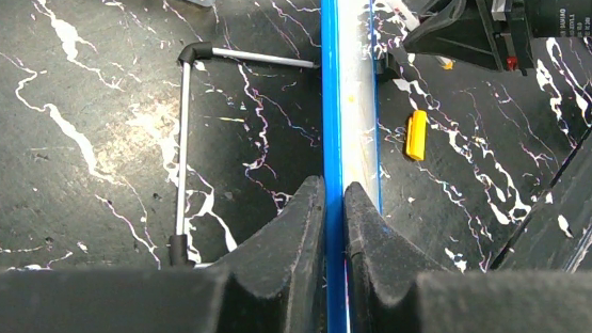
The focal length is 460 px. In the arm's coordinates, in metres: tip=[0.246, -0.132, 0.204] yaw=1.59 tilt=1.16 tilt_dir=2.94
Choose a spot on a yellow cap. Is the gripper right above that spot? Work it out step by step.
Yellow cap: pixel (416, 137)
Where the gripper would land: (214, 214)
Gap right in the image ≈ 0.160 m
Gap up in the image ≈ 0.067 m
Image right, in the arm's axes = (cos(yaw), sin(yaw)) = (cos(1.59), sin(1.59)) = (-0.019, 1.000)
Image up, in the arm's axes = (-sin(yaw), cos(yaw)) = (-1.000, -0.019)
Move = gap right × image right + gap up × image up = 0.160 × (-0.019, 1.000) + 0.067 × (-1.000, -0.019) = (-0.070, 0.159) m
Target = tip + move = (0.246, -0.132) + (-0.070, 0.159) = (0.176, 0.027) m
Distance to move = √((-0.070)² + 0.159²) = 0.174 m
Lined up (within 0.02 m)? 0.174 ≥ 0.02, so no
